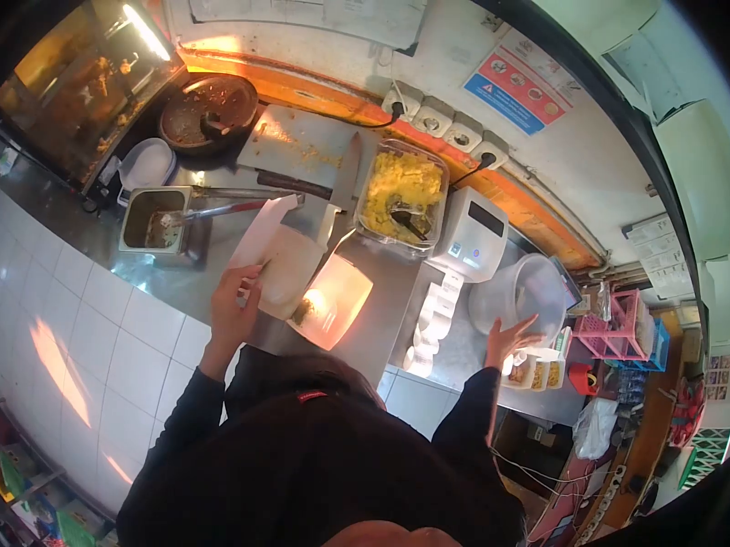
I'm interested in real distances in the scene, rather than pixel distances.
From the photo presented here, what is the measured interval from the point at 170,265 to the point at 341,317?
1.455 ft

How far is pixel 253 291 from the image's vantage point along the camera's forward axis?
1.364 ft

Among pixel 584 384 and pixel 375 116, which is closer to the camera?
pixel 375 116

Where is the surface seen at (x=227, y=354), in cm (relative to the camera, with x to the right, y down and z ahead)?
(-20.4, 11.9, 36.8)

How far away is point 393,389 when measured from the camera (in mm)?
1435

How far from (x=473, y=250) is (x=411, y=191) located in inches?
8.85

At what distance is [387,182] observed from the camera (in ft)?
2.26

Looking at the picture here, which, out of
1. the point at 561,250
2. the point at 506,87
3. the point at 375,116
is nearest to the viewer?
the point at 506,87

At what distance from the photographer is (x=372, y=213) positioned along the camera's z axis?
69.2 cm

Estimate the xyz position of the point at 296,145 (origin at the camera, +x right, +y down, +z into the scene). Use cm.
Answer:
(-18.1, -35.0, 69.2)

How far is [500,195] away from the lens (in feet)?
2.63

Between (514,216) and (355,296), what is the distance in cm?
63.0

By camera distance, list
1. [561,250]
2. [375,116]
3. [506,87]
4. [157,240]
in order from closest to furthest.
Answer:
[506,87], [157,240], [375,116], [561,250]

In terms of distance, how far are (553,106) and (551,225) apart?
484 millimetres

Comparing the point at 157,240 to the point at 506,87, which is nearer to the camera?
the point at 506,87

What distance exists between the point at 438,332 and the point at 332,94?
0.72 metres

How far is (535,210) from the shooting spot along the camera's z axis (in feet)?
2.57

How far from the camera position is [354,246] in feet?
2.46

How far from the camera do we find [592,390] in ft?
2.92

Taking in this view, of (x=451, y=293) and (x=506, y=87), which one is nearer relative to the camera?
(x=506, y=87)

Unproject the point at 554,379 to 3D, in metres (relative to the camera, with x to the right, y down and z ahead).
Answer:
(0.784, 0.418, 0.892)

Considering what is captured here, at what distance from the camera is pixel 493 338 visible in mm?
597

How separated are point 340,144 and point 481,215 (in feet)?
1.42
